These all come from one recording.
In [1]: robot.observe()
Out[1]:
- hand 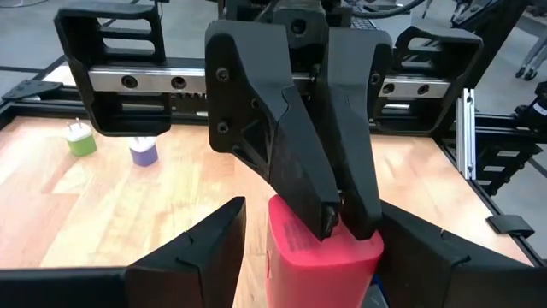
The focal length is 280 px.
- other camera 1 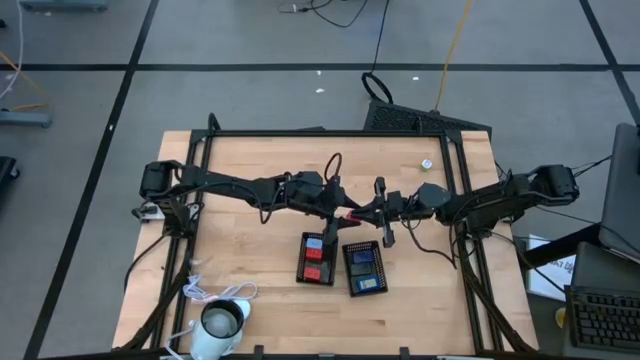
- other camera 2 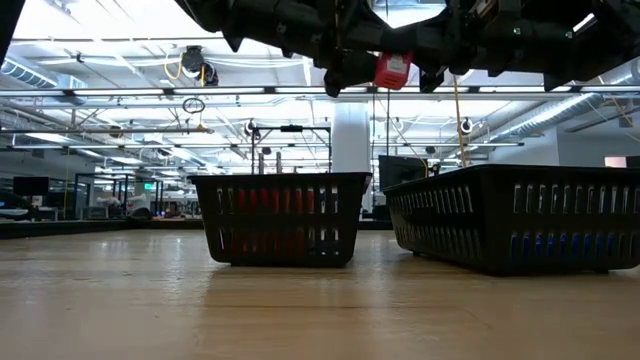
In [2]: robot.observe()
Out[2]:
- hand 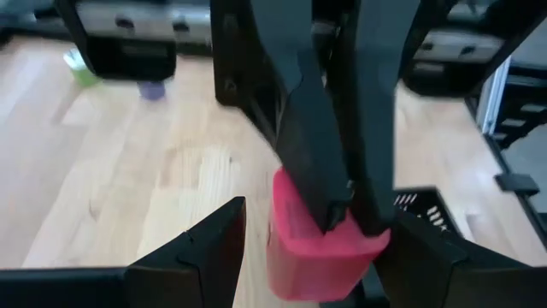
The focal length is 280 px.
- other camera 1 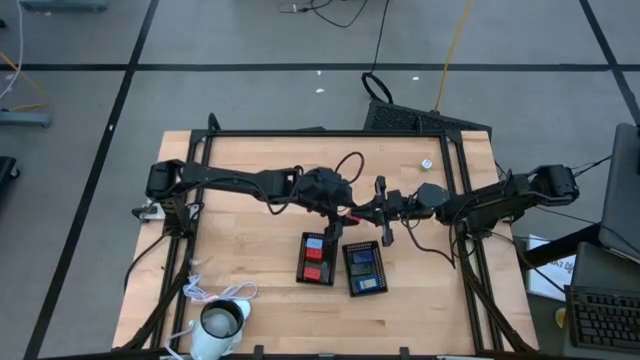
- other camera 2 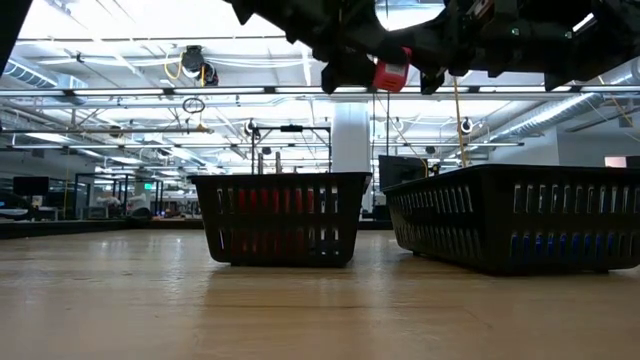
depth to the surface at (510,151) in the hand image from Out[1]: 0.55 meters
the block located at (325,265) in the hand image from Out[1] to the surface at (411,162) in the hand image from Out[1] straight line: 0.44 meters
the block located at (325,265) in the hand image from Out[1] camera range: 0.08 meters
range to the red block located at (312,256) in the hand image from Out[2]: 0.07 meters
